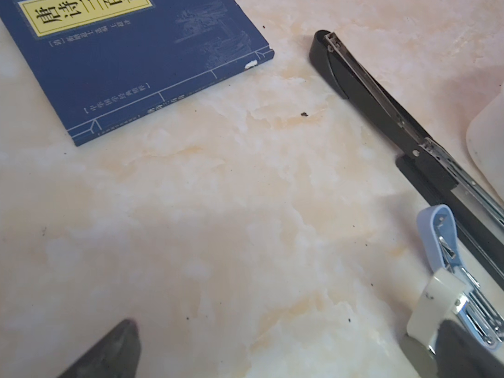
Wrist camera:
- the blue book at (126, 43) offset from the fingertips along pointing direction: 20.6 cm
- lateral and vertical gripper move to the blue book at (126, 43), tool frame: left by 12.6 cm; up by 5.4 cm
